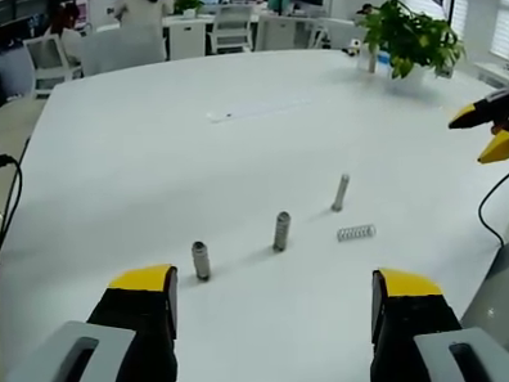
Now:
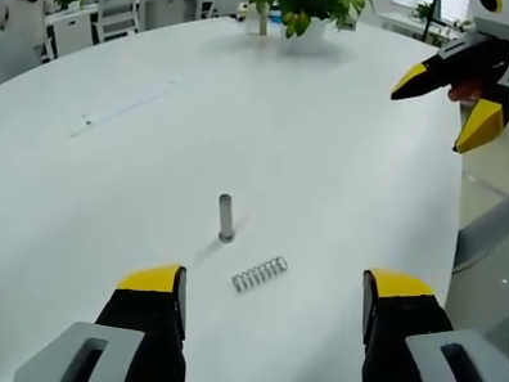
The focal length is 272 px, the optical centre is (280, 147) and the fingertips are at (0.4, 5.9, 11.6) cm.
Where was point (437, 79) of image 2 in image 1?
[483, 116]
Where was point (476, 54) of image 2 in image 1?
out of view
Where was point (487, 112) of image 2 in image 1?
[503, 138]
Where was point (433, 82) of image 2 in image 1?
[480, 119]
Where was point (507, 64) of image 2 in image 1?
out of view
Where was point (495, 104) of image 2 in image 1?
out of view
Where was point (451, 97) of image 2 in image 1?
[493, 131]
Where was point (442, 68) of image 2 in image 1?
[488, 109]
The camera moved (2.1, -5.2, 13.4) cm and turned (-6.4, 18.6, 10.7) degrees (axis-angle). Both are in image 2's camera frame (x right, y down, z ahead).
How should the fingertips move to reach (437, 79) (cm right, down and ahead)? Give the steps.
In image 1: (483, 116)
Lens distortion: too large to triangulate
Depth ≈ 23.5 cm
Right of the camera ≈ 15.9 cm
Down from the camera ≈ -6.9 cm
From the fingertips = (right, down, depth) - fingertips = (15.9, -6.9, 23.5) - (0.4, 5.9, 11.6) = (15.5, -12.8, 11.9) cm
Would closing now pinch that exact spot? no
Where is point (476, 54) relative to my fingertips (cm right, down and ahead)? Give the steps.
In image 1: out of view, so can't triangulate
Depth ≈ 20.4 cm
Right of the camera ≈ 19.2 cm
Down from the camera ≈ -9.1 cm
From the fingertips = (right, down, depth) - fingertips = (19.2, -9.1, 20.4) - (0.4, 5.9, 11.6) = (18.8, -15.0, 8.8) cm
Would closing now pinch that exact spot? no
